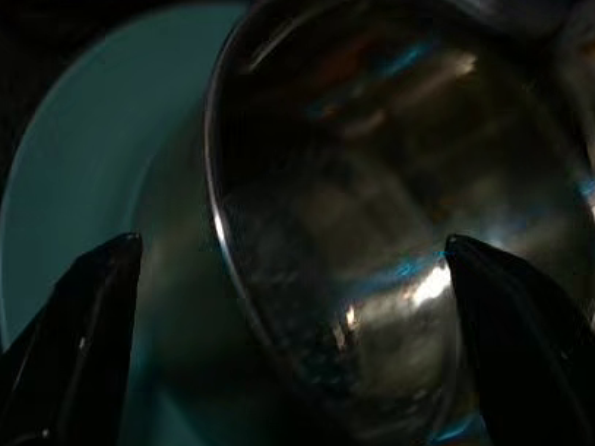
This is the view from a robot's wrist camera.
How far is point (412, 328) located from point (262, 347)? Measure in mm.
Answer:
109 mm
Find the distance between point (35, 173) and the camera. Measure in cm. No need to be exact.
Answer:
16 cm
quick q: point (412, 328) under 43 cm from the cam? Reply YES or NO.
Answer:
YES
